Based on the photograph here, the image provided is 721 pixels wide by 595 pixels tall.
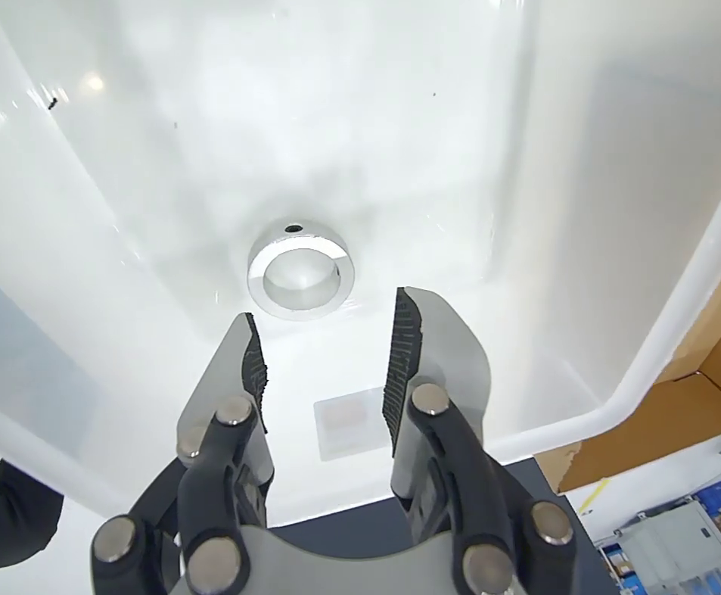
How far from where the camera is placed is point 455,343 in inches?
3.71

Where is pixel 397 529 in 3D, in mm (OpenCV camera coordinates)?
(78, 542, 799)

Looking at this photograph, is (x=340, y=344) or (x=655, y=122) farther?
(x=340, y=344)

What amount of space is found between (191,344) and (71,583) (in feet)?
10.95

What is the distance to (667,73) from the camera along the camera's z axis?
13.4cm

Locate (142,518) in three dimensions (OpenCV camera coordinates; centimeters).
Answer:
(-4.3, 4.3, 6.5)

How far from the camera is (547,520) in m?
0.07

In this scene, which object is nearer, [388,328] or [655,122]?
[655,122]

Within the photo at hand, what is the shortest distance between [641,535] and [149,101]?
6057 mm

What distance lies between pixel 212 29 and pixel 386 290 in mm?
134

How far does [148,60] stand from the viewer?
0.395 feet

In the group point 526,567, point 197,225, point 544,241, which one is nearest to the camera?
point 526,567

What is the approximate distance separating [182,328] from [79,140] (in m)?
0.10

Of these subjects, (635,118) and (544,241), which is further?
(544,241)

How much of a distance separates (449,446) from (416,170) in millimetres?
126

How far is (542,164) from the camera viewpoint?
0.574 feet

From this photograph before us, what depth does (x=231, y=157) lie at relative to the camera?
145mm

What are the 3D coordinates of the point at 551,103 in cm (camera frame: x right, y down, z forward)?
(8.1, -8.3, 15.8)

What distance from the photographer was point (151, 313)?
0.18 m

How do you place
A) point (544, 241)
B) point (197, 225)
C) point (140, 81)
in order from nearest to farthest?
point (140, 81) < point (197, 225) < point (544, 241)

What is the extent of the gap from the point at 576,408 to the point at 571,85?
0.451ft

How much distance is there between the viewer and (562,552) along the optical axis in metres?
0.06

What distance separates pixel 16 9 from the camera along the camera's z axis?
103 mm
